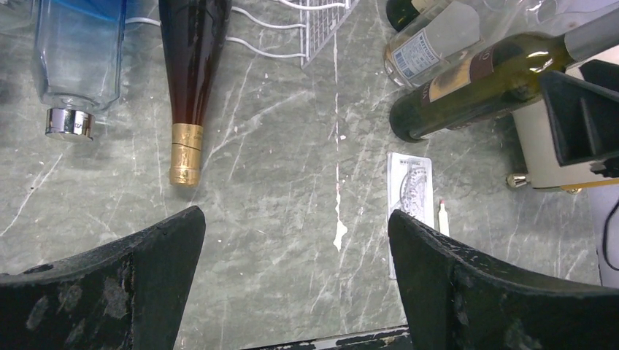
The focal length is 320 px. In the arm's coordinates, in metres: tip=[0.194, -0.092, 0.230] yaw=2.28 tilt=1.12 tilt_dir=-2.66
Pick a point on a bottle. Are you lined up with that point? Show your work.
Bottle: pixel (488, 87)
Going straight down, the gripper lands at: (218, 226)
Gap right in the picture ≈ 0.234 m
Gap up in the picture ≈ 0.143 m
Picture right, in the arm's axes = (cos(yaw), sin(yaw)) = (cos(2.28), sin(2.28)) = (-0.651, 0.759)
Picture up, in the arm's axes = (-sin(yaw), cos(yaw)) = (-0.759, -0.651)
Move = gap right × picture right + gap up × picture up = 0.234 × (-0.651, 0.759) + 0.143 × (-0.759, -0.651) = (-0.261, 0.085) m
Goal = tip + move = (0.194, -0.092) + (-0.261, 0.085) = (-0.067, -0.007) m
Distance to move = √((-0.261)² + 0.085²) = 0.274 m
Lined up (within 0.02 m)? 0.274 ≥ 0.02, so no
